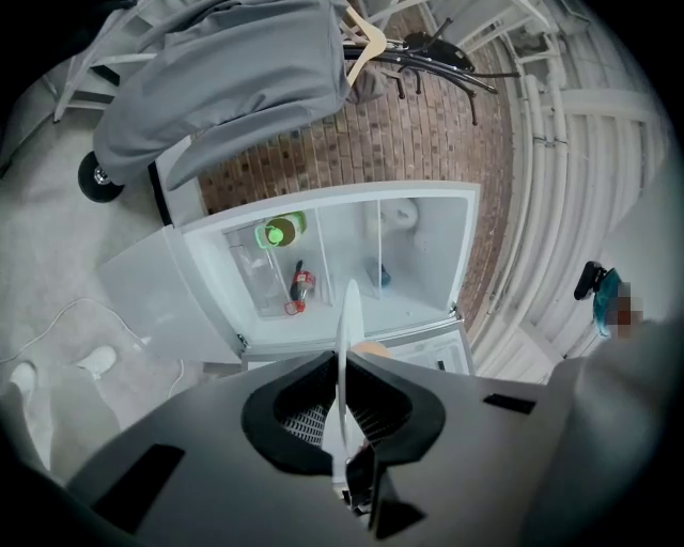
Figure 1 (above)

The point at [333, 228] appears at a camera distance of 77.5 centimeters.
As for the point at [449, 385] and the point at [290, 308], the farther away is the point at [290, 308].
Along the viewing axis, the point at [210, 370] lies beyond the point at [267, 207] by 48.5 centimeters.
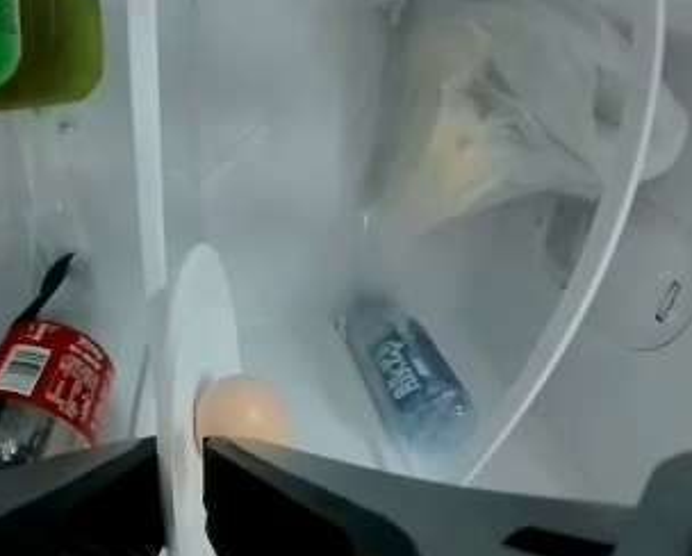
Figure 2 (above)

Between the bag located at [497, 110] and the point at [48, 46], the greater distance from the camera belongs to the bag located at [497, 110].
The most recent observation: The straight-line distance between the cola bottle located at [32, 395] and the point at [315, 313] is 35.8 centimeters.
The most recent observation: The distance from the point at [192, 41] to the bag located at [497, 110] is 27.7 centimeters.
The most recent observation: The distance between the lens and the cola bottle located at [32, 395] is 15.0 centimeters.
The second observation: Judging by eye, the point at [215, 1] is 25.4 centimeters from the camera.
